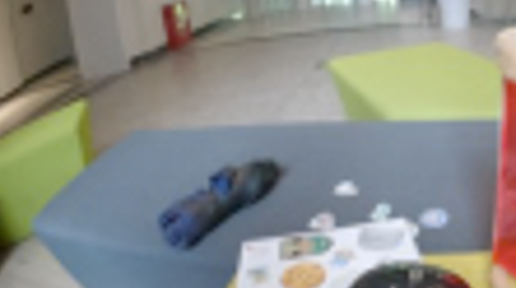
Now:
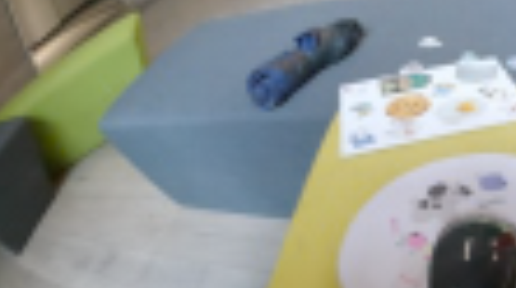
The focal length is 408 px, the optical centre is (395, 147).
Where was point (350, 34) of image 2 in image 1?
[265, 176]
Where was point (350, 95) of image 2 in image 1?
[251, 254]
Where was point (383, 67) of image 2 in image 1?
[291, 219]
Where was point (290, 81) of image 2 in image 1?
[201, 225]
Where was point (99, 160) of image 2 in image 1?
[40, 246]
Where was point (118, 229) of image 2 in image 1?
out of view
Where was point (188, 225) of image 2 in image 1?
out of view
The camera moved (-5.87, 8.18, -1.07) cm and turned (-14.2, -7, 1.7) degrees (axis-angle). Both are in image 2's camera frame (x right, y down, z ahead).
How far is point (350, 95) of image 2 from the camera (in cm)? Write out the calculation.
Same point in image 1: (251, 254)
Lens distortion: too large to triangulate
Depth ≈ 50.8 cm
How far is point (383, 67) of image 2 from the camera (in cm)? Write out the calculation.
Same point in image 1: (291, 219)
Lens distortion: small
Without the rotation = (291, 219) rotated by (14.2, 7, -1.7) degrees = (345, 119)
Shift in y = 119 - 67 = 52 px
Pixels from centre = 119 - 147 = -28 px
Depth = (focal length * move down - pixels from centre * move ahead) / shift = (408 * 8.18 - (-28) * (-1.07)) / 52 = (3337.44 - 29.96) / 52 = 3307.48 / 52 = 63.6 cm
